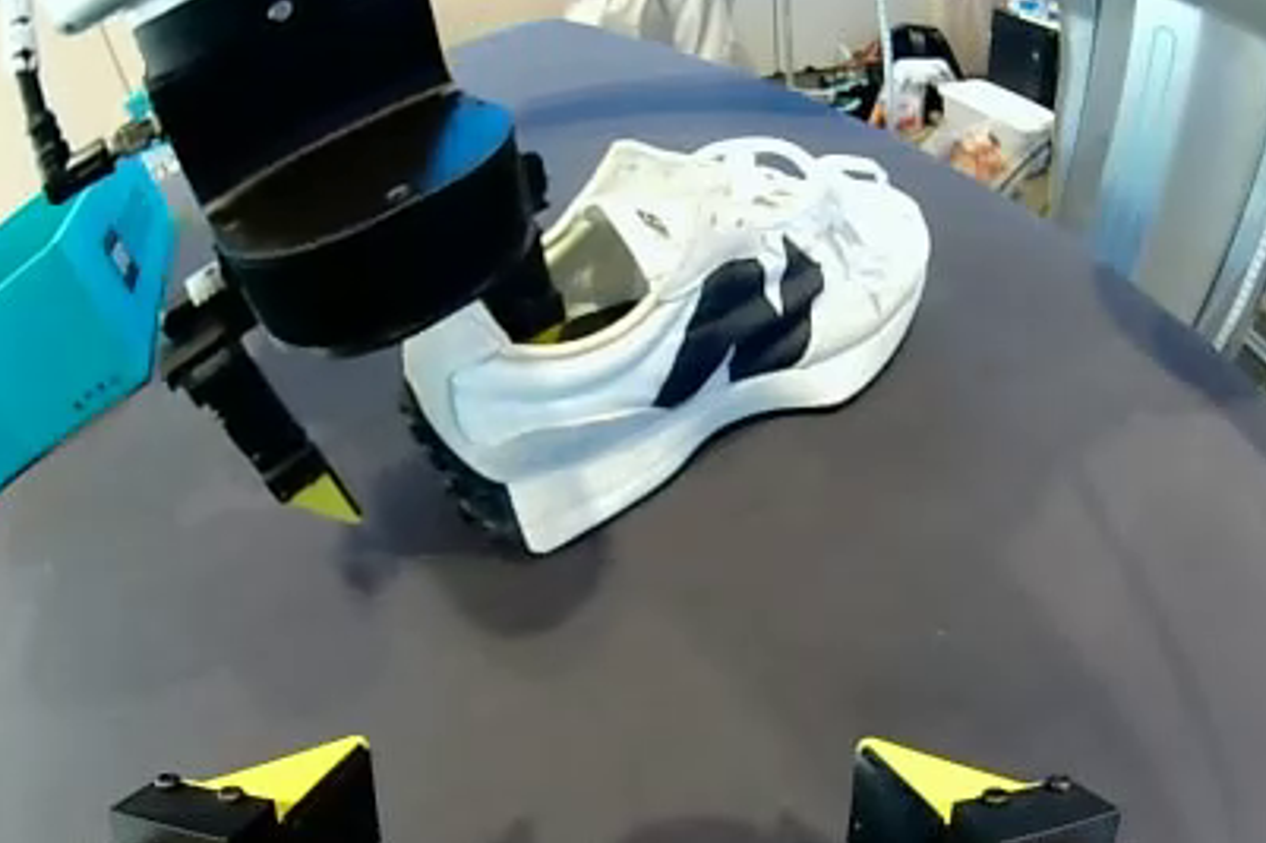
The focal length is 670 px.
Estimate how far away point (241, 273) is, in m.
0.11
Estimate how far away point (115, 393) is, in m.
0.40
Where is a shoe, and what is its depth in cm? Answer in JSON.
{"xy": [737, 279], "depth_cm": 24.7}
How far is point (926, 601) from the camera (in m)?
0.24
